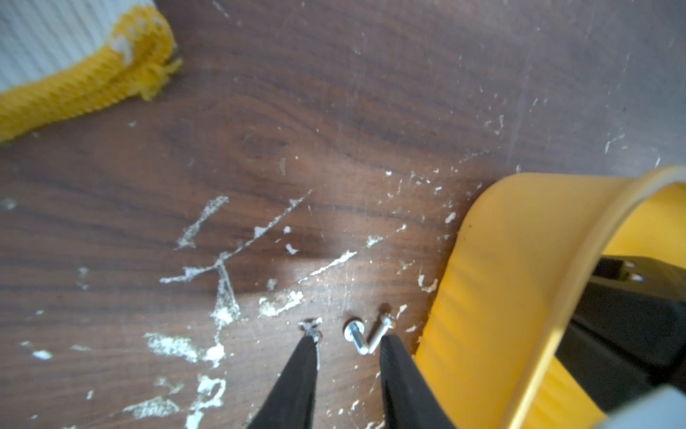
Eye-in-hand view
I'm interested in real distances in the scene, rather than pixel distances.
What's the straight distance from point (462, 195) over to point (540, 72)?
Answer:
7.9 centimeters.
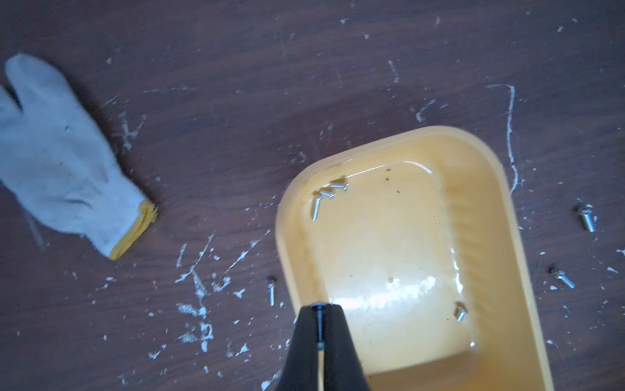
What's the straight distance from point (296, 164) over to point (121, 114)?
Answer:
18.4 centimeters.
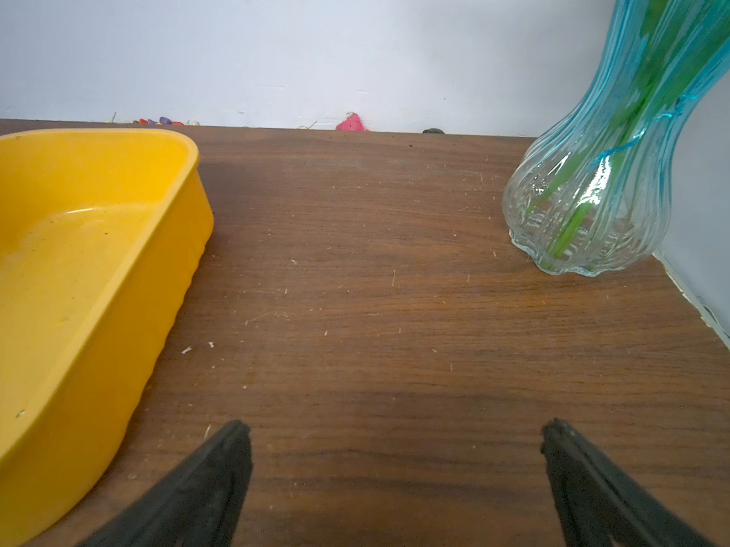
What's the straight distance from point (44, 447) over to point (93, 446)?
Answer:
2.7 centimeters.
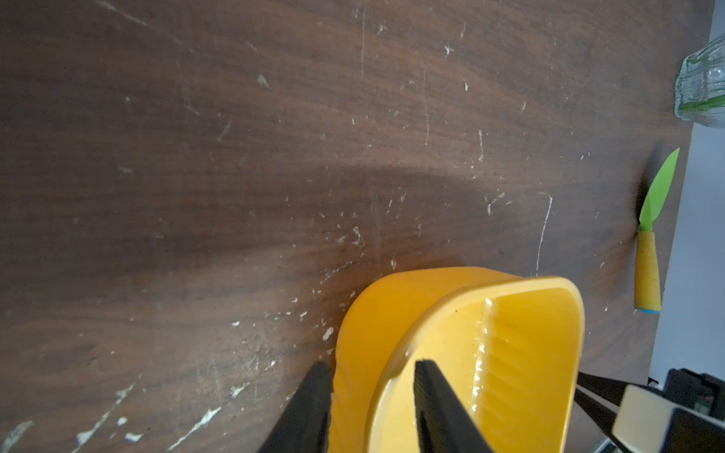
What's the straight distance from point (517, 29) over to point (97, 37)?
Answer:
24.6 centimeters.
